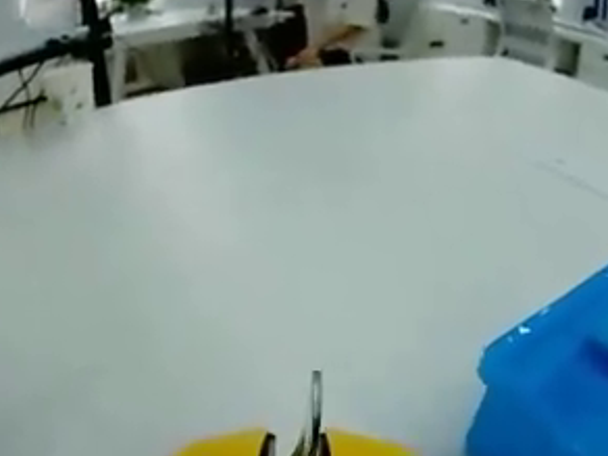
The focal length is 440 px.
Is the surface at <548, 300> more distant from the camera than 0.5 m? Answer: No
